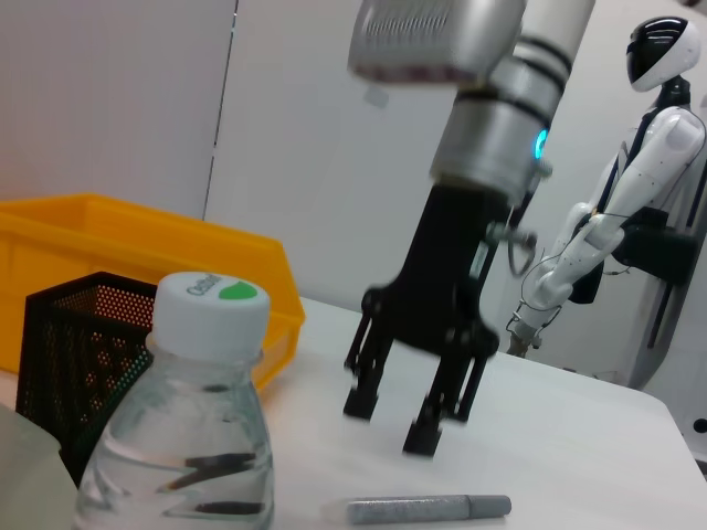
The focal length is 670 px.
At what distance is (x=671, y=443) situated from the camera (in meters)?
0.605

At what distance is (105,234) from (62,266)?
11.9cm

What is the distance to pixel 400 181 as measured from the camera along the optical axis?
79.1 centimetres

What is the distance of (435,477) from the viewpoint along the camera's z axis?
0.461m

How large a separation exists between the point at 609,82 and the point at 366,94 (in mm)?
1649

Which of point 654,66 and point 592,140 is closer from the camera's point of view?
point 654,66

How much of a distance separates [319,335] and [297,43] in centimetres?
35.1

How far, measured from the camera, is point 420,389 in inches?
23.77

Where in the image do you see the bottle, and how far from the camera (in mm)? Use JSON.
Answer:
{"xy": [181, 442], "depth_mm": 180}

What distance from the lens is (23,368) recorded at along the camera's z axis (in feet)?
1.164

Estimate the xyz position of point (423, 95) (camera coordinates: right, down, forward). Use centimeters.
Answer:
(8.8, -19.7, 76.9)

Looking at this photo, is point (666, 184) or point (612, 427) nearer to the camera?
point (612, 427)

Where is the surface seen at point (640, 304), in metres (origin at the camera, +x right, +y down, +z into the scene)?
(0.826, 0.102, 1.907)

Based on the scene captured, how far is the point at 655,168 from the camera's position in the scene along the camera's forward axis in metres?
1.617

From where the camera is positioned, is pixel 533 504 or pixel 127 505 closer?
pixel 127 505

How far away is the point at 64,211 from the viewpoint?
53.7 centimetres

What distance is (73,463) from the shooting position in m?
0.355

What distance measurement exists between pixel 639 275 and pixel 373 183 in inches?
60.21
